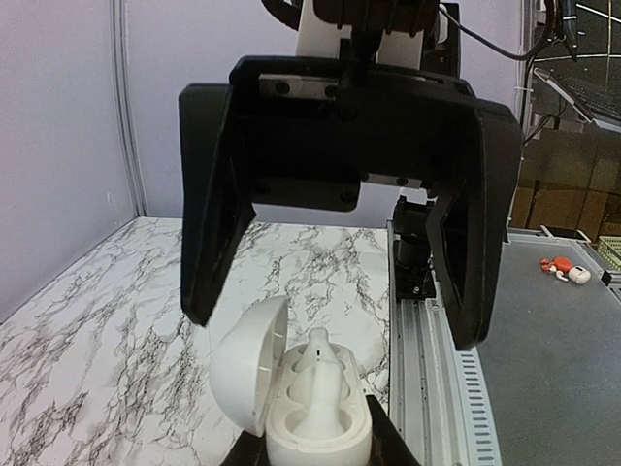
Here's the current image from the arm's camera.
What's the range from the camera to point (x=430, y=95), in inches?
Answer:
Roughly 4.1 inches
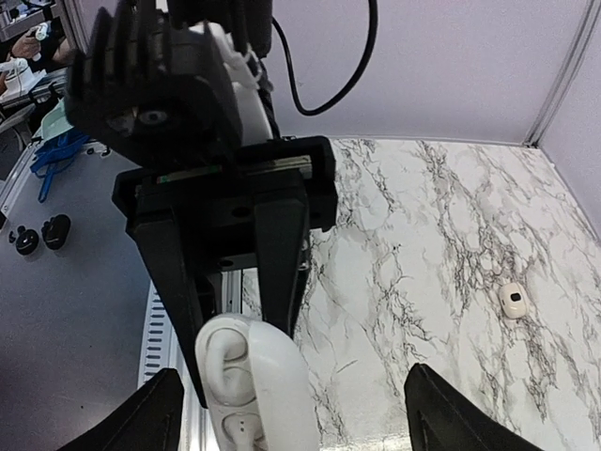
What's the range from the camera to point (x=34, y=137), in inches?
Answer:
Roughly 25.2 inches
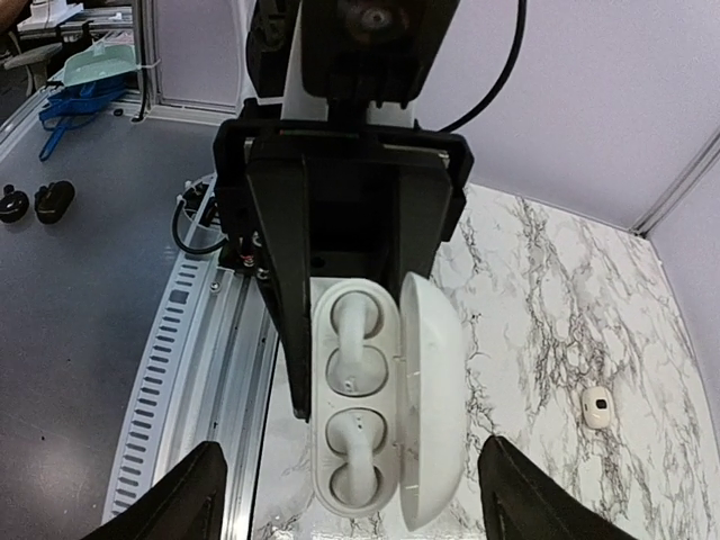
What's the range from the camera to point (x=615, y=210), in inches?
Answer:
Roughly 27.3 inches
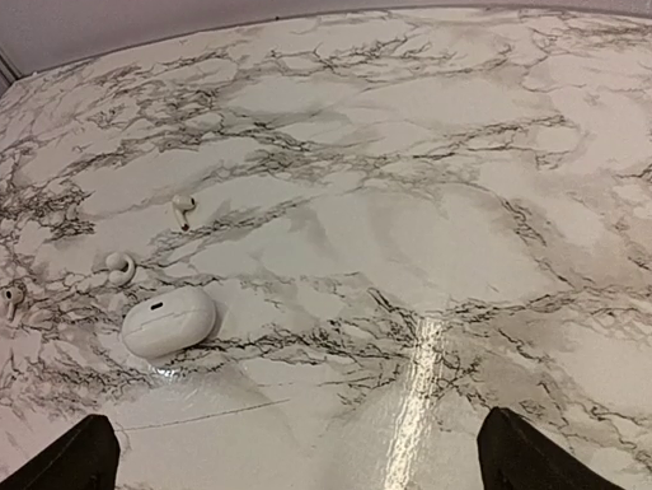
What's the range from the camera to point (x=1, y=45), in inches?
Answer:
Roughly 26.0 inches
